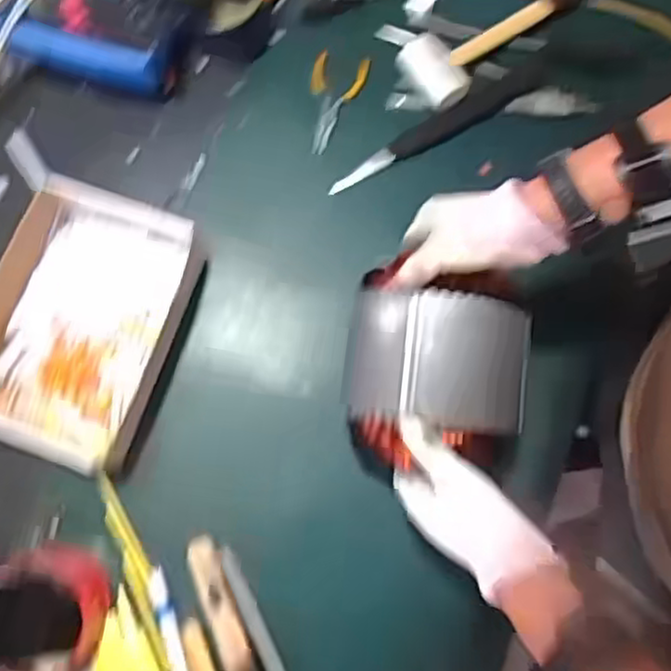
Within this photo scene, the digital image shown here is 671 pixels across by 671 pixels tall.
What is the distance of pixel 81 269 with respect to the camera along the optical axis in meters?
0.732

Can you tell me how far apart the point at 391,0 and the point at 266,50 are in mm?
157

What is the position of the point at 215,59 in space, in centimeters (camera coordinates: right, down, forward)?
(-14.4, -33.0, 79.8)

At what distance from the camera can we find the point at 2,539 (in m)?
0.700

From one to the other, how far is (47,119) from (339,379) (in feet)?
1.496

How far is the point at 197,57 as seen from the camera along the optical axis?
79.1 centimetres

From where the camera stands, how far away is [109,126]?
79.1 cm

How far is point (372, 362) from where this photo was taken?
88.8 cm

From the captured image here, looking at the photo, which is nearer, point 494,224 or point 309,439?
point 494,224

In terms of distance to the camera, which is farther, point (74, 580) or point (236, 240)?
point (236, 240)

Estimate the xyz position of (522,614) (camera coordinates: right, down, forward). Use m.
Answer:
(0.116, 0.174, 0.488)

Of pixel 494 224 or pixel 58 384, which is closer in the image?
pixel 494 224

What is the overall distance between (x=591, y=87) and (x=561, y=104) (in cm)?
4.1

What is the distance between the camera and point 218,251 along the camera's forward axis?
776 mm

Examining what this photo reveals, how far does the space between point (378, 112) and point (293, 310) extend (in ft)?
0.809

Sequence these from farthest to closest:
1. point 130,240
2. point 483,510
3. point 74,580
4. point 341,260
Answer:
1. point 341,260
2. point 130,240
3. point 74,580
4. point 483,510

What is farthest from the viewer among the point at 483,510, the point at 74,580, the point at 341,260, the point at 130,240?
the point at 341,260

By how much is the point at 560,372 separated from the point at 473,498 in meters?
0.321

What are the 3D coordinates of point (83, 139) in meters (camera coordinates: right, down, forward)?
(-0.296, -0.231, 0.784)

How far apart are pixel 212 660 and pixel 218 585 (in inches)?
2.52

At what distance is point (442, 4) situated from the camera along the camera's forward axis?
2.595 ft

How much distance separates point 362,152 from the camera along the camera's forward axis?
0.774 m

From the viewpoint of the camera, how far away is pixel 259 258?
79.5 cm
